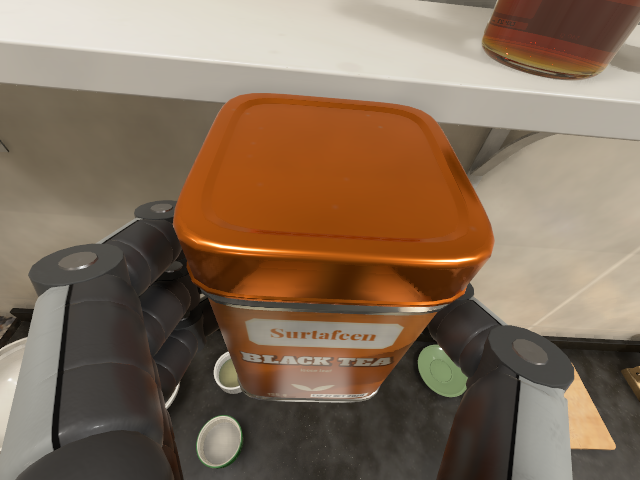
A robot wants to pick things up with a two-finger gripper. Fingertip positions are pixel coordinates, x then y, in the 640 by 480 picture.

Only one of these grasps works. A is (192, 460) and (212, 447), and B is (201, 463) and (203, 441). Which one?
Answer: A

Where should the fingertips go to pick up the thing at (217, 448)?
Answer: [[201, 469], [246, 446]]

